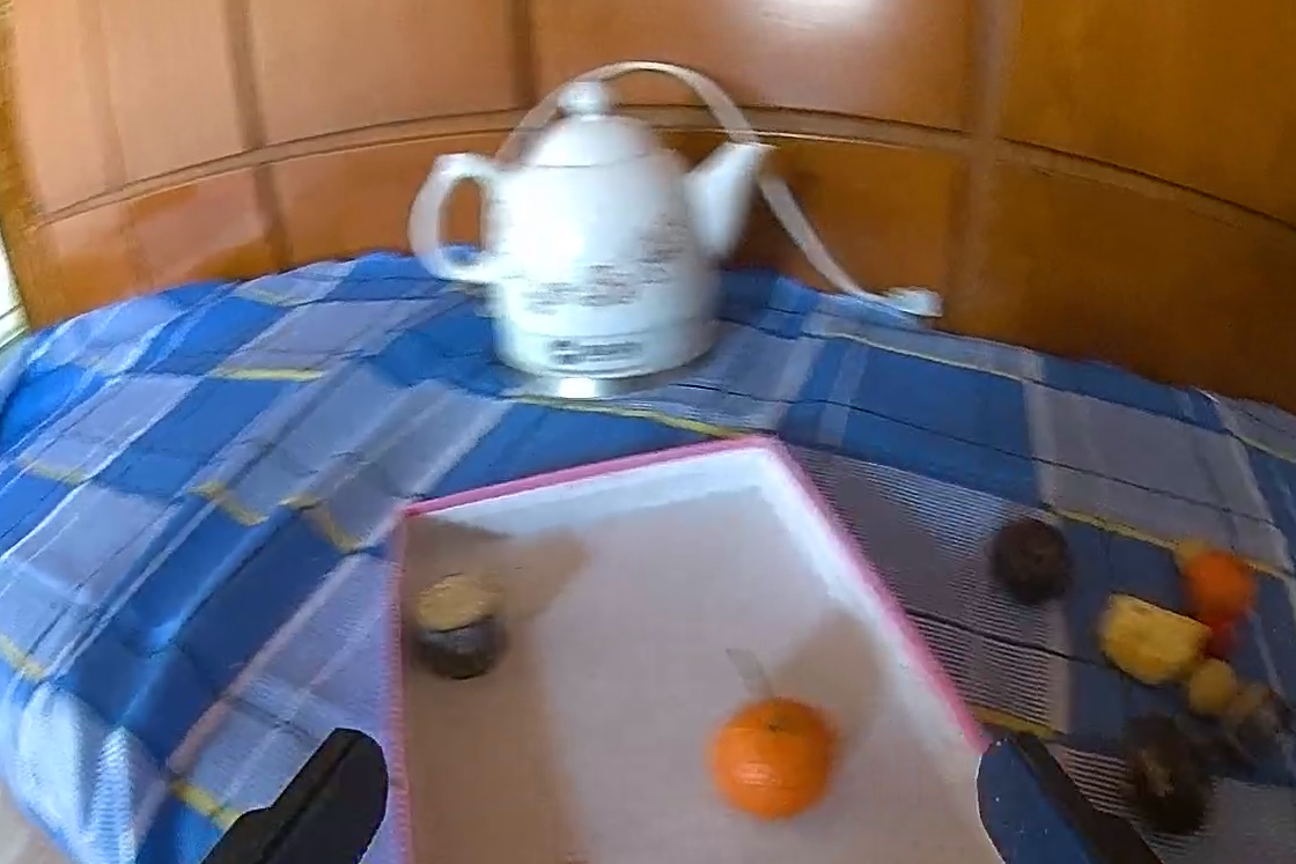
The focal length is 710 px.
In image coordinates where y increases downward, which object has the smaller y value: the larger orange fruit at (773, 755) or the white kettle?
The white kettle
Cutting away the image from the top down, is the larger orange fruit at (773, 755) gone before the white kettle?
No
Towing the larger orange fruit at (773, 755) and the white kettle away from the lens together, is the larger orange fruit at (773, 755) the trailing one?
Yes
